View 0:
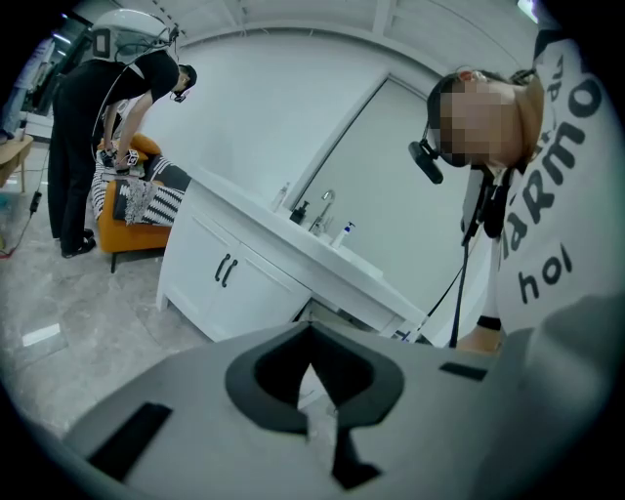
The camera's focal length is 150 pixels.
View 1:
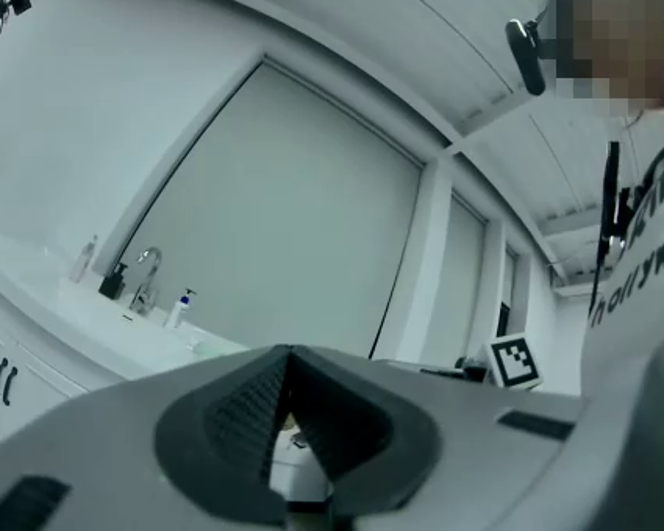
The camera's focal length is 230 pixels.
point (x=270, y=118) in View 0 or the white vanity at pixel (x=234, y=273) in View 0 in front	the white vanity at pixel (x=234, y=273) in View 0
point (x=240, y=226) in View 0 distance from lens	18.3in
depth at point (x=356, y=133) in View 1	63.0in
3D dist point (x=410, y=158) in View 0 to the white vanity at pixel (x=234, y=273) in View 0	56.2in
